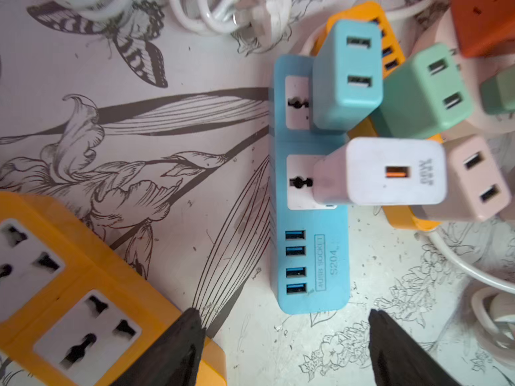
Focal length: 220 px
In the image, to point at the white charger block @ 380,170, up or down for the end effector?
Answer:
Up
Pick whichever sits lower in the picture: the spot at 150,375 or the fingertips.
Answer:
The spot at 150,375
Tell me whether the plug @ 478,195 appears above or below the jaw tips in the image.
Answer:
Above
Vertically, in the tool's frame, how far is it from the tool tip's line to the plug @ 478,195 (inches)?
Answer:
Up by 1.4 inches
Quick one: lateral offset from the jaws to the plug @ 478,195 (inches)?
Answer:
Right by 3.9 inches
